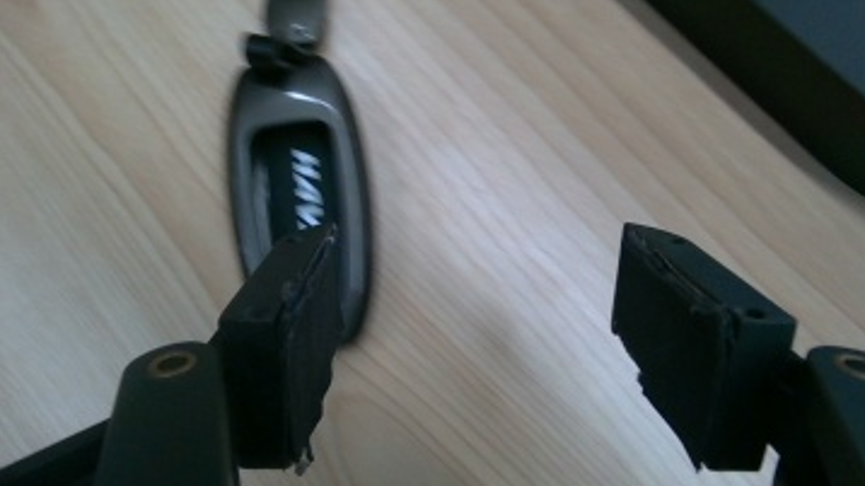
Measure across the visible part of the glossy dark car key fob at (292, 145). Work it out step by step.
True size: about 3.7 cm
Opposite edges: (231, 152), (356, 139)
Size in pixels = sqrt((356 - 231)^2 + (152 - 139)^2) = 126 px
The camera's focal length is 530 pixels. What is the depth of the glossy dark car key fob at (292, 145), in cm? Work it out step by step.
Distance = focal length * true size / size in pixels = 530 * 3.7 / 126 = 15.6 cm
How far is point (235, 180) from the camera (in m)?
0.154
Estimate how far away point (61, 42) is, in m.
0.178
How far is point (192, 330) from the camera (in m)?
0.158
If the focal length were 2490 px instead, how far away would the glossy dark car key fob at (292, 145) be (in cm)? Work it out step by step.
Distance = focal length * true size / size in pixels = 2490 * 3.7 / 126 = 73.1 cm
